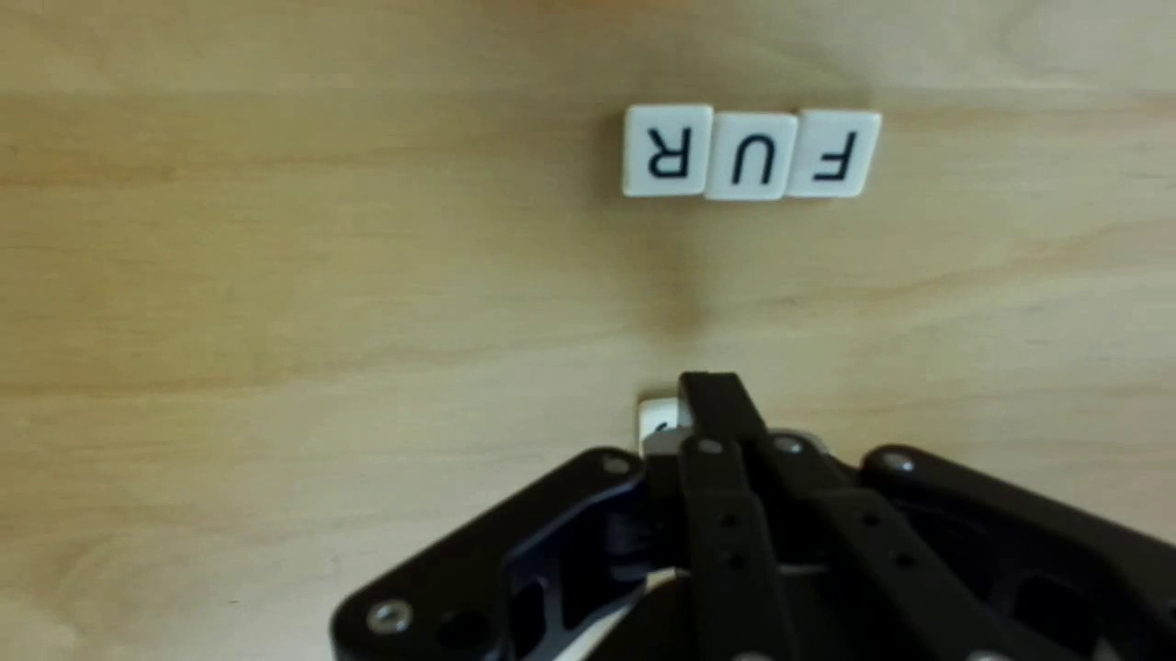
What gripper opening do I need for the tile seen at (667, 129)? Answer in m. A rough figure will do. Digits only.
0.02

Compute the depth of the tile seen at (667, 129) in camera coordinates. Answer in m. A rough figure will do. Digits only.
0.14

